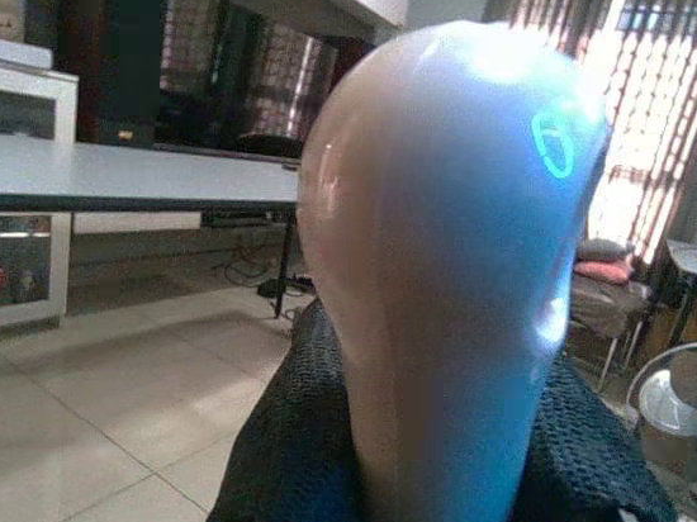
Q: Guess how far the spot at pixel x=308, y=240 is from the lens. Use inches. Roughly is fine. Just the number.
A: 2
Q: Quick one: depth of the spot at pixel x=374, y=520, in inches? Roughly is fine. Just the number.
A: 2
Q: The spot at pixel x=328, y=401: more than 5.6 in from the lens or not?
A: no
Q: Please tell me the depth of the spot at pixel x=596, y=155 as seen from the camera. Use inches. Roughly is fine. Just the number.
A: 2
Q: Is the spot at pixel x=326, y=378 out past 6 in from the camera?
A: no
Q: What is the distance between the spot at pixel x=596, y=155 and the spot at pixel x=374, y=520, measured point to point, in inches? Roughly is fine. Just the number.
A: 2
